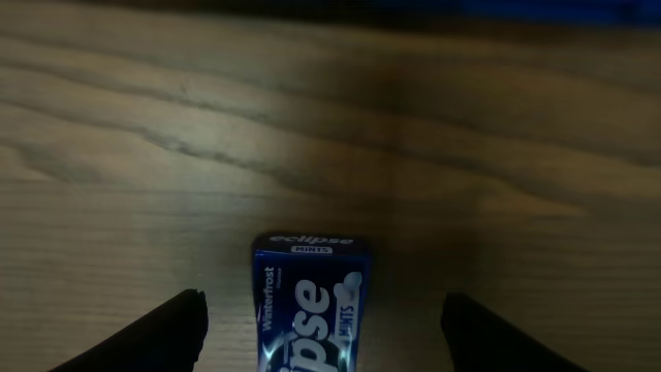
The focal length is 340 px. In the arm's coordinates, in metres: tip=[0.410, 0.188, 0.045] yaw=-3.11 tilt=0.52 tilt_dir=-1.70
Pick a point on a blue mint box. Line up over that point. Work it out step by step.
Blue mint box: pixel (308, 326)
Spot straight below the gripper: (330, 254)
Error right in the picture: about -0.010 m
Error up in the picture: about -0.029 m
Picture right, in the arm's axes = (cos(yaw), sin(yaw)) = (cos(-3.11), sin(-3.11)) = (-1.000, -0.032)
Picture up, in the arm's axes = (-sin(yaw), cos(yaw)) = (0.032, -1.000)
Move = error right * picture right + error up * picture up = -0.010 * (-1.000, -0.032) + (-0.029) * (0.032, -1.000) = (0.009, 0.029) m
Goal = tip + move = (0.410, 0.188) + (0.009, 0.029) = (0.419, 0.217) m
Length of the move = sqrt(0.009^2 + 0.029^2) = 0.030 m
Lined up already (within 0.02 m)? 0.030 >= 0.02, so no
